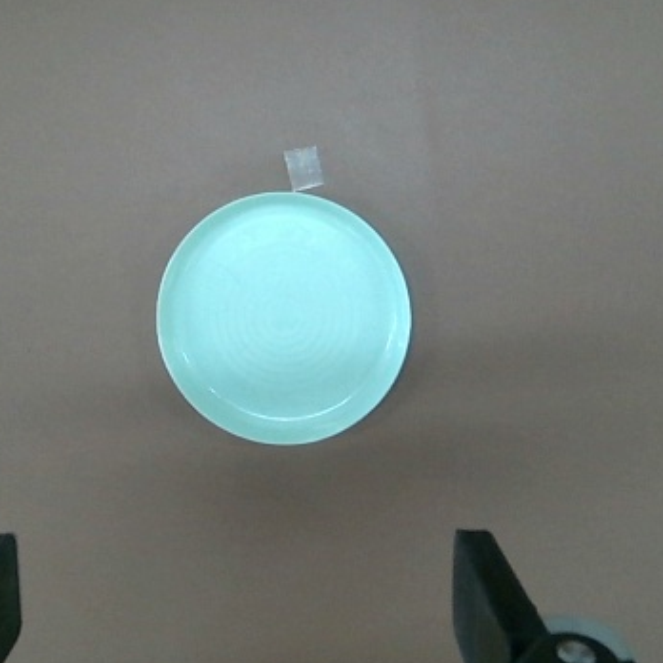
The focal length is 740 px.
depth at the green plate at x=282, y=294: 54.5 centimeters
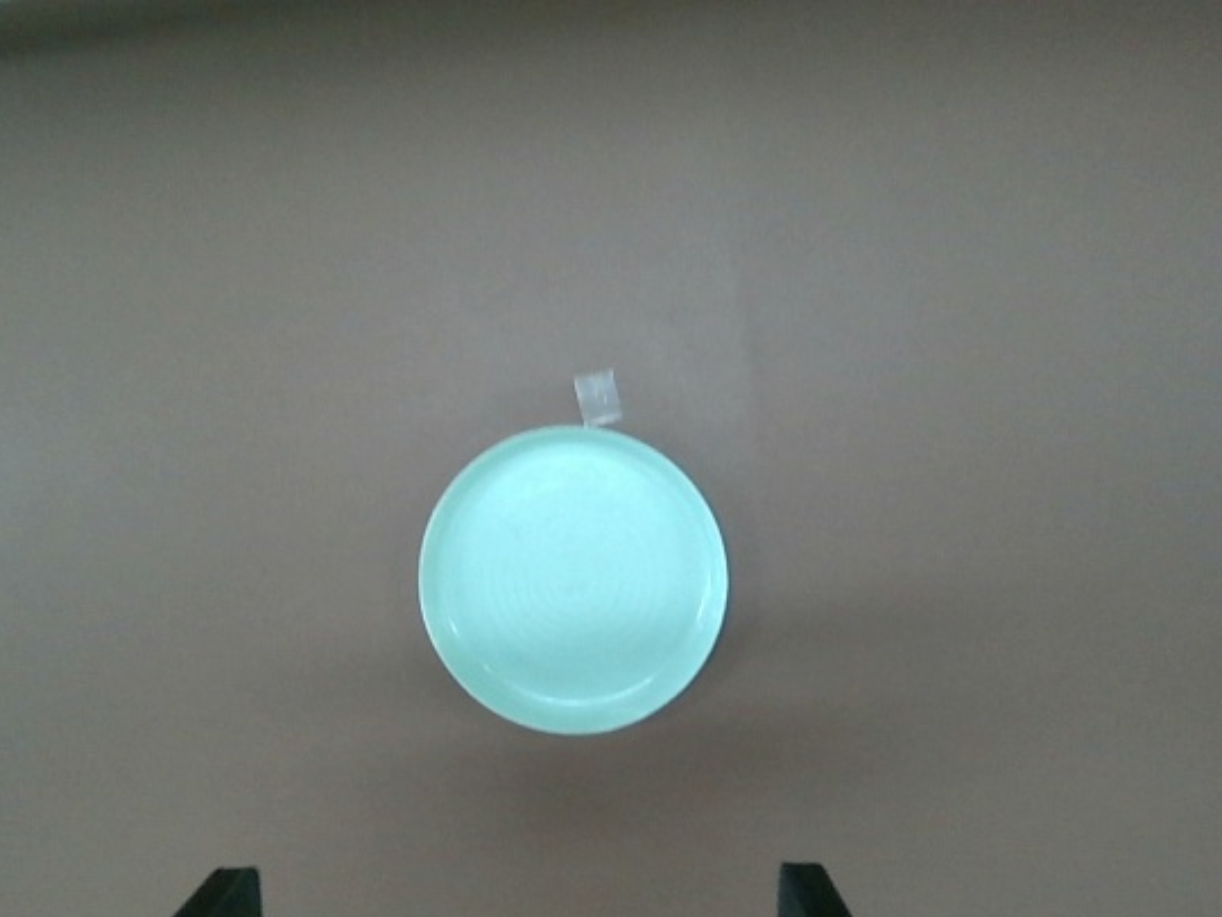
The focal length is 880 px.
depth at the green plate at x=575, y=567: 53.2 centimeters
